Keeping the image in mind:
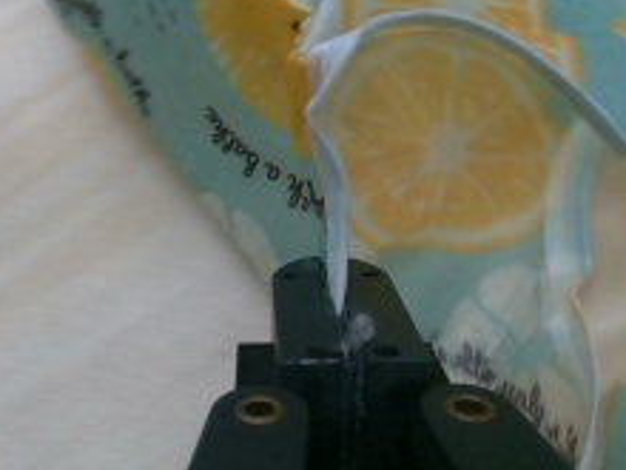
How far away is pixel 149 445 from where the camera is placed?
0.363 ft

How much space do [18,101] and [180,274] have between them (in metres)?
0.058

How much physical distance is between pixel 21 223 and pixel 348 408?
8.5 centimetres

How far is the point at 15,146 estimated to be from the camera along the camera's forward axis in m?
0.133

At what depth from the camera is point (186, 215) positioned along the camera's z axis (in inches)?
4.41

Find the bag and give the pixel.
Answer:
(442, 138)

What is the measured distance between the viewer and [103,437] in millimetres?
111

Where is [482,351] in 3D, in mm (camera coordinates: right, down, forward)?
(30, 21, 111)

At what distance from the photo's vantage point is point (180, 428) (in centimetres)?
11.2

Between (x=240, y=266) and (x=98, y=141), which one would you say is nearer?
(x=240, y=266)

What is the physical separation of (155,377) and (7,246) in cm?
4.3

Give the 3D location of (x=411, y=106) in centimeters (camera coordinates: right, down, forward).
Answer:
(1.9, -2.5, 12.2)

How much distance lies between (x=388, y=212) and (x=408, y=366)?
0.154 feet

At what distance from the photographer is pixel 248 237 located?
4.32 inches

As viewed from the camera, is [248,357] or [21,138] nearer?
[248,357]

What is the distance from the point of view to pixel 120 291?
121 millimetres

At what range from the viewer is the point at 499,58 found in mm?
126

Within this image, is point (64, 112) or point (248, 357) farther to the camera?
point (64, 112)
